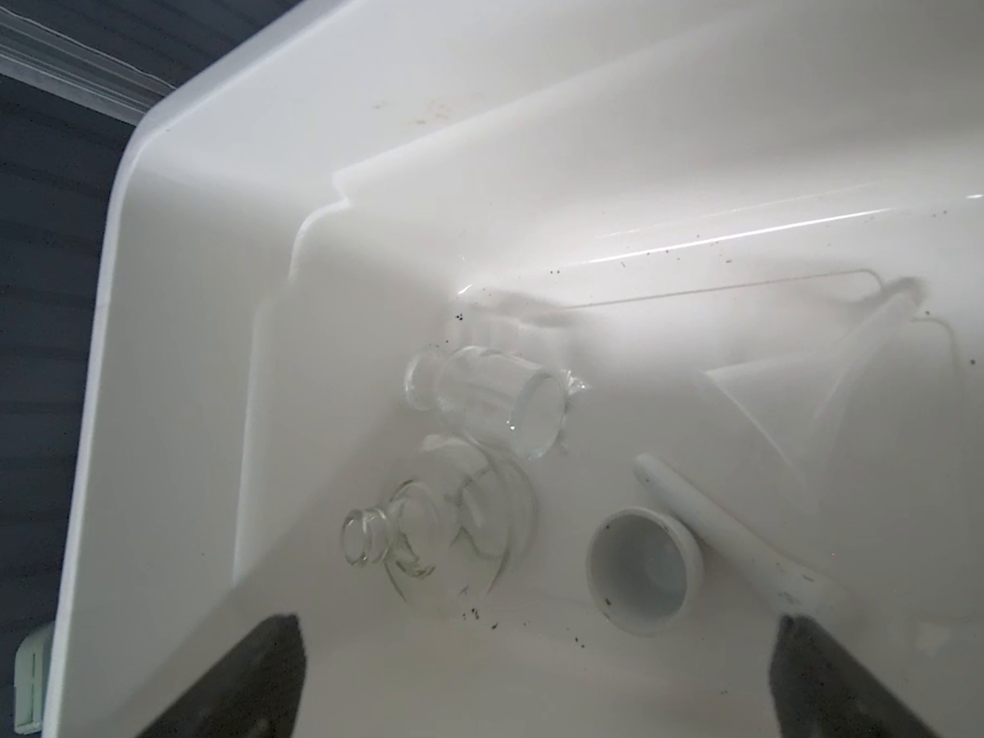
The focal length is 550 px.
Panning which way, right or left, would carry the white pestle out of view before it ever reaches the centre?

left

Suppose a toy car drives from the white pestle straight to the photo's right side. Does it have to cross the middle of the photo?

no

